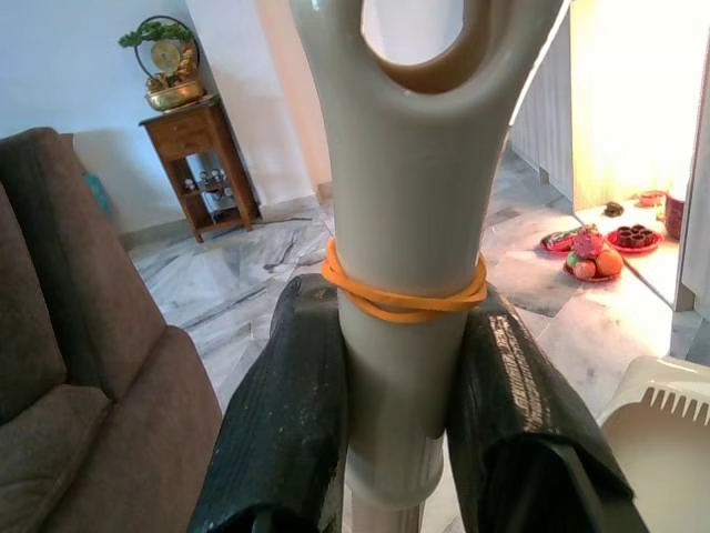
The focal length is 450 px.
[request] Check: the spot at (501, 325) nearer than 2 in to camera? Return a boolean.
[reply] false
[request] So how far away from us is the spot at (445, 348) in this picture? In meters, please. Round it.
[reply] around 0.07 m
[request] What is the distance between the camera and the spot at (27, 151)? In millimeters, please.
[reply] around 736 mm
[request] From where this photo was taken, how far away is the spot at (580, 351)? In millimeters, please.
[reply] around 1189 mm
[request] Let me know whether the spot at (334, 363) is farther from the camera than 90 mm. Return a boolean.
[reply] false
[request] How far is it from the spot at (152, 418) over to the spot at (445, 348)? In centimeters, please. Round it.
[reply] around 83 cm
